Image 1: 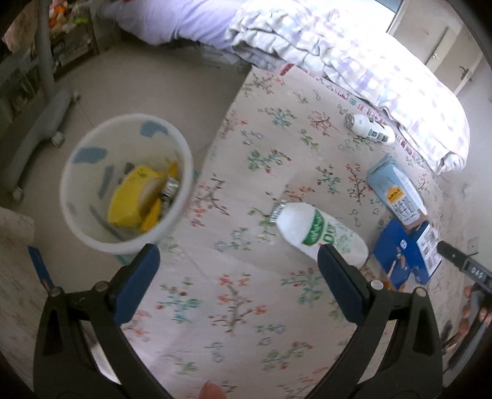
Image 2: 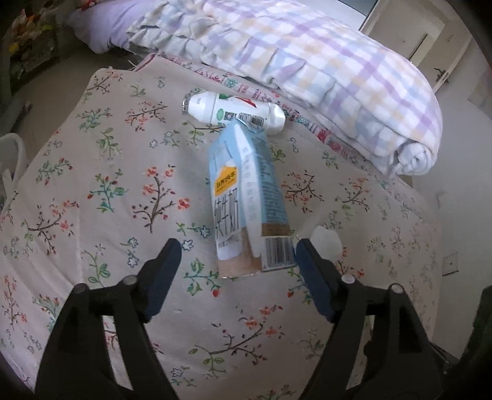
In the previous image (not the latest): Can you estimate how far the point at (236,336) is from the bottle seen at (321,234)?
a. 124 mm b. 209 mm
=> a
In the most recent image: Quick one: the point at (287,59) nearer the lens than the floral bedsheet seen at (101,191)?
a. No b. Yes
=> a
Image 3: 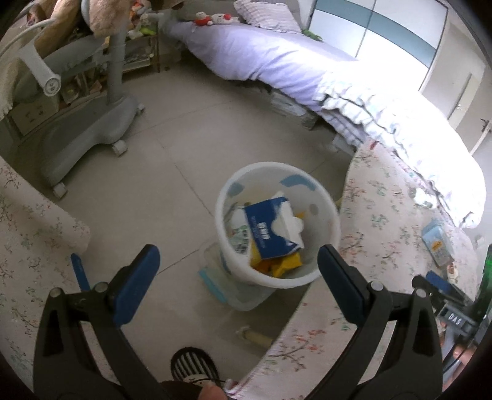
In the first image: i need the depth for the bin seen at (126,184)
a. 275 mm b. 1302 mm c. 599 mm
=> a
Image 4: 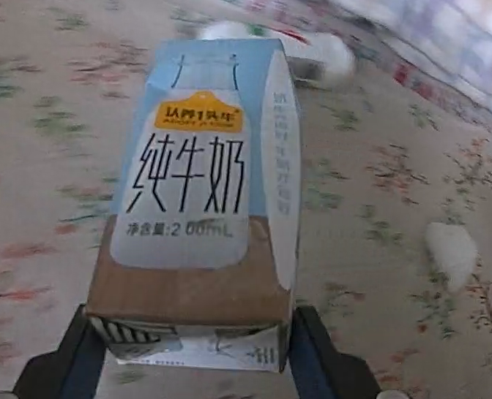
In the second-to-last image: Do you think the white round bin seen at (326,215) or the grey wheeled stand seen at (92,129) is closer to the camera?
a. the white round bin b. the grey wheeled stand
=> a
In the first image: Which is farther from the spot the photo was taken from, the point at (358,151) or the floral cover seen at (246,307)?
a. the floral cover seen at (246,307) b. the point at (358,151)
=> b
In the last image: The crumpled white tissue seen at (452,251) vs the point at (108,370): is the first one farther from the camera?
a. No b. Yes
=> b
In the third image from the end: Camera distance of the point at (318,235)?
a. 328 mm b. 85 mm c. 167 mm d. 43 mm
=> c
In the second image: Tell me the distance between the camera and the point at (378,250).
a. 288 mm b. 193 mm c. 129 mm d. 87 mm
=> b
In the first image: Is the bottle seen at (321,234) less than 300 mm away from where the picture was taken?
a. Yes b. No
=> a
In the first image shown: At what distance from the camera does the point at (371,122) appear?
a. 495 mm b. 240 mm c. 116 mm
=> b
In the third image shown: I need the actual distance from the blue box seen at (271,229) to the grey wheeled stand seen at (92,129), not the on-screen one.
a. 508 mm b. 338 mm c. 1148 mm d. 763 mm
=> d
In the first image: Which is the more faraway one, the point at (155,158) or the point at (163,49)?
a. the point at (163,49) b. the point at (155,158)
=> a
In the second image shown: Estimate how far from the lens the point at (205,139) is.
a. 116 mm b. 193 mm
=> b
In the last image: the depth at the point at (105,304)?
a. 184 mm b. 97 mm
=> b
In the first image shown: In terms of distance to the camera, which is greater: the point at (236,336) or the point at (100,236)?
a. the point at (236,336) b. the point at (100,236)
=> b
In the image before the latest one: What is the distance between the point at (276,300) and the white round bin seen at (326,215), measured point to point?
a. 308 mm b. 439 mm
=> a
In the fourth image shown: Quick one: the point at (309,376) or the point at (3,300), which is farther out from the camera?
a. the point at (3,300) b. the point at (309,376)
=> a
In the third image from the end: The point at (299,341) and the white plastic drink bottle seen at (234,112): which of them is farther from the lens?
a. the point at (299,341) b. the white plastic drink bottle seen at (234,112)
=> b
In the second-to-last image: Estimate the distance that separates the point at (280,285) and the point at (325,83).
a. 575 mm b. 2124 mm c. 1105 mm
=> a
